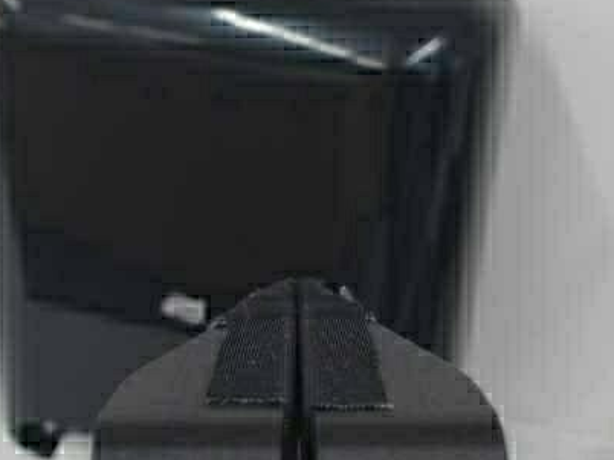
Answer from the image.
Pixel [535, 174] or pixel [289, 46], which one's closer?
pixel [289, 46]
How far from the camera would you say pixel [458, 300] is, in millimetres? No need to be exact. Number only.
593
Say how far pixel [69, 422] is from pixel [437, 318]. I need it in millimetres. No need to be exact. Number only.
247
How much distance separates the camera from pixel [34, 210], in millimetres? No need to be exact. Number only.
600
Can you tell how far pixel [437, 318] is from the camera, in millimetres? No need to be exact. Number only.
583
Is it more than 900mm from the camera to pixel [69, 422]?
No
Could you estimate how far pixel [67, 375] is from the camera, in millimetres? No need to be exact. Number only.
634
